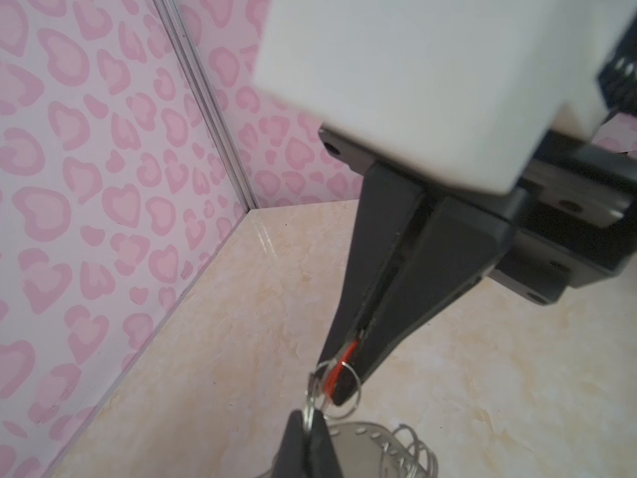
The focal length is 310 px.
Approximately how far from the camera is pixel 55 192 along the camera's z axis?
0.436 meters

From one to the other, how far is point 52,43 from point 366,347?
23.81 inches

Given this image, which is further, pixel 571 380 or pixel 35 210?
pixel 35 210

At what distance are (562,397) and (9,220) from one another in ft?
2.166

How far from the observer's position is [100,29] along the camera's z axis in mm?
511

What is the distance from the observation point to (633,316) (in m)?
0.355

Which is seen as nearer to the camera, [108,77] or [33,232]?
[33,232]

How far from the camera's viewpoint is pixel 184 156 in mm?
662

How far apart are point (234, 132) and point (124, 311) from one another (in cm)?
45.0

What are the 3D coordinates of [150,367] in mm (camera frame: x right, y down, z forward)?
(-267, 190, 478)

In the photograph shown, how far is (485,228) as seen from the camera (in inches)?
3.45

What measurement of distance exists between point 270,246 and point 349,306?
55.8 centimetres

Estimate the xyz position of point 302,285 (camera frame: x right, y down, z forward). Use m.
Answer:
(-0.030, 0.076, 0.533)

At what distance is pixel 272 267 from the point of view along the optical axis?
1.955 feet

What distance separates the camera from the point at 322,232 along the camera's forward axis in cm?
64.1

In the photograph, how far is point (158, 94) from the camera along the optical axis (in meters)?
0.608

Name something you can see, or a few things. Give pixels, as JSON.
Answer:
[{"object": "grey keyring", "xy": [410, 473]}]

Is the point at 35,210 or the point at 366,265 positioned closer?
the point at 366,265
